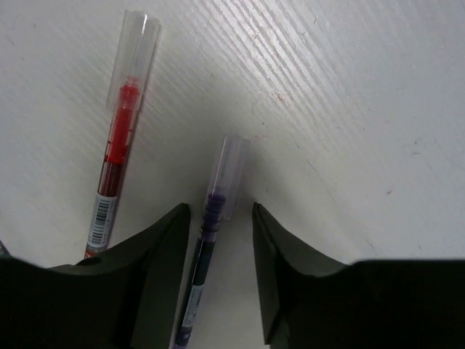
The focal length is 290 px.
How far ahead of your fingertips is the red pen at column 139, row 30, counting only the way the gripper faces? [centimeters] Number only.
4.6
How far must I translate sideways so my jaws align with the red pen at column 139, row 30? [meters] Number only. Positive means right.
-0.035
